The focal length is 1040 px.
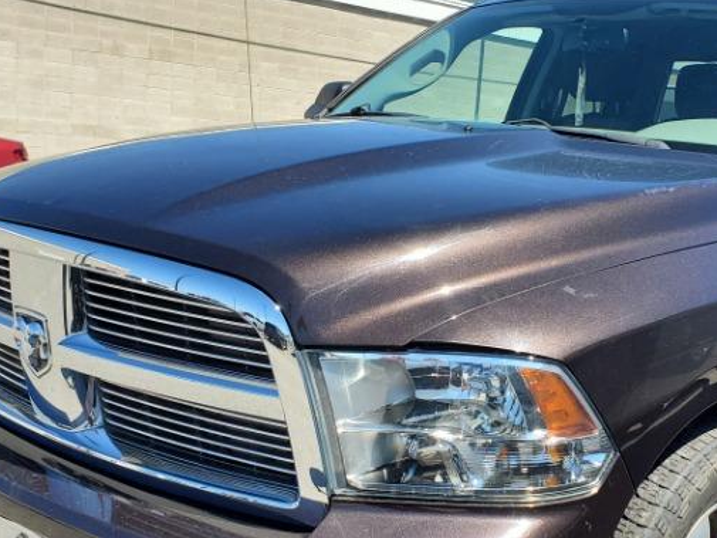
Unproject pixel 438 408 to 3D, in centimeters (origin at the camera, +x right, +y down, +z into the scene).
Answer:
(13, 22, 168)

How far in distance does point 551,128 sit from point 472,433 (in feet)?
4.70

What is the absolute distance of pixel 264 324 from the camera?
1.68 meters

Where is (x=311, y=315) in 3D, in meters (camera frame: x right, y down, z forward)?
(-0.07, 0.07, 1.66)

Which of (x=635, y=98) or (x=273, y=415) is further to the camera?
(x=635, y=98)

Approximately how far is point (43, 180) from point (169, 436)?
706 mm

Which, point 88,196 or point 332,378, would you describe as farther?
point 88,196

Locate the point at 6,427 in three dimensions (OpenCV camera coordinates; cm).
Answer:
(-72, 33, 223)

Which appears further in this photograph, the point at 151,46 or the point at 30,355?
the point at 151,46

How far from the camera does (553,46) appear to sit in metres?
3.37

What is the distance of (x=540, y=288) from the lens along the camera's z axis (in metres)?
1.77

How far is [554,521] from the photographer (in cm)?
166

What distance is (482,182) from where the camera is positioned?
83.6 inches

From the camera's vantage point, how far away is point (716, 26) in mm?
2987

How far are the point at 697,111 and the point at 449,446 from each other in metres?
1.52

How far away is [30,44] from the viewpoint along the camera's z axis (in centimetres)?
1723

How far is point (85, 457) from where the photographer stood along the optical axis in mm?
2004

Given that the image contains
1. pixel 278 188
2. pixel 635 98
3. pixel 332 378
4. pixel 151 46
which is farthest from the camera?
pixel 151 46

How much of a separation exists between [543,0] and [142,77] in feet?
50.4

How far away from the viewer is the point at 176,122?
18.9 metres

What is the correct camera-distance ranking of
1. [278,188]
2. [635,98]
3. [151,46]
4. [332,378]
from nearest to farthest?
[332,378] → [278,188] → [635,98] → [151,46]

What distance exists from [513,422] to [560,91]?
1721mm

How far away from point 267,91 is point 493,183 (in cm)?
1766
